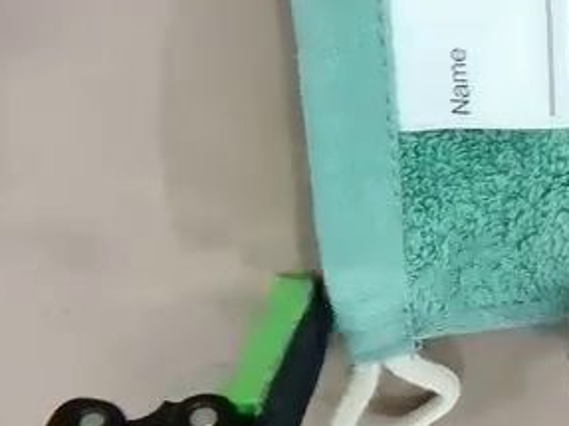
How far away from the viewer does the spot at pixel <556, 367> sit (inches)?

6.1 in

i need the depth for the spot at pixel <363, 161>
Use inches.

5.3 in

How much distance separates the camera from the spot at pixel <145, 203> (inches)?

5.7 in

